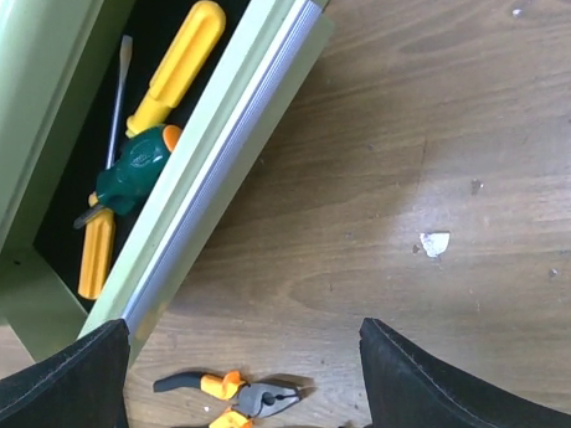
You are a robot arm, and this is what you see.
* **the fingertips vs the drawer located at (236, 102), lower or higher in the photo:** lower
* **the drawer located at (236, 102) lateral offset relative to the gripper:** 0.004 metres left
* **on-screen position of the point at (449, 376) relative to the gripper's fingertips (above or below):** below
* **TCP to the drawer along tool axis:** 0.093 metres
